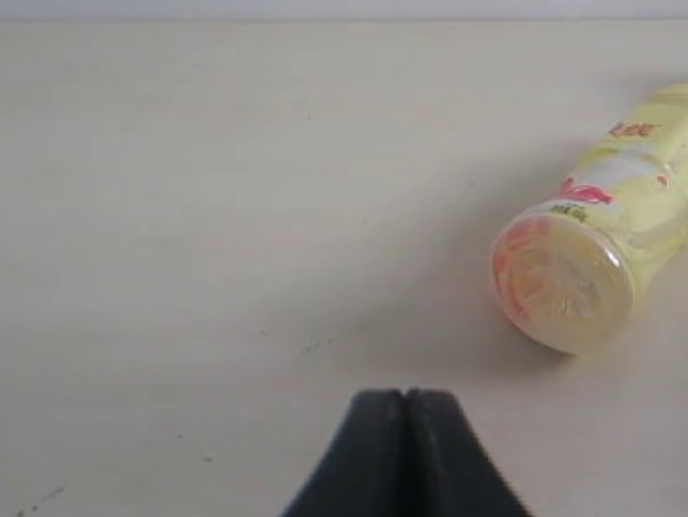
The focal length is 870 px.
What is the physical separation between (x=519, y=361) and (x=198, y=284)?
0.496 ft

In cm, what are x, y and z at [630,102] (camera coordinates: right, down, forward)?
(18.4, -10.1, 55.2)

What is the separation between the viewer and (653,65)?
1.955ft

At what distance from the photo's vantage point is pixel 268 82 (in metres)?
0.579

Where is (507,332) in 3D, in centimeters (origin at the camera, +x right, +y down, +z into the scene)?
(7.1, 3.2, 38.1)

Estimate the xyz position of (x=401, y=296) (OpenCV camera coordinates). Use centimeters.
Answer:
(2.7, 1.8, 40.2)

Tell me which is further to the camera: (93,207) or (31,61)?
(31,61)

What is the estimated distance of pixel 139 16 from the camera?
2.156ft

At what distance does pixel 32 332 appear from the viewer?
1.278 feet

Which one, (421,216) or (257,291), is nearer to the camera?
(257,291)

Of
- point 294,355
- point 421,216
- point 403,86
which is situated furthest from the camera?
point 403,86

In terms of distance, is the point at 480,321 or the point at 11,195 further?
the point at 11,195

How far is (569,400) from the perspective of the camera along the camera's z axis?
349mm

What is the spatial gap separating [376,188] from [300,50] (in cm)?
18.5

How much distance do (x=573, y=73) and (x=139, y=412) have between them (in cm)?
38.1

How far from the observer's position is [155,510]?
12.37 inches

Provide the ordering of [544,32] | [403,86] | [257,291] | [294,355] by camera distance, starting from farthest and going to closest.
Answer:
[544,32] > [403,86] > [257,291] > [294,355]

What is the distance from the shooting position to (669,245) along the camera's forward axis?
356 millimetres

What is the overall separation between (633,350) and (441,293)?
0.088 meters

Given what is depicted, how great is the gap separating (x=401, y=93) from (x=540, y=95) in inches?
3.57

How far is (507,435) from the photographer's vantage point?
0.335 metres

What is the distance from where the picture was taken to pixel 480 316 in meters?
0.390

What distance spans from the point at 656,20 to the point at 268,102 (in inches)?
12.51
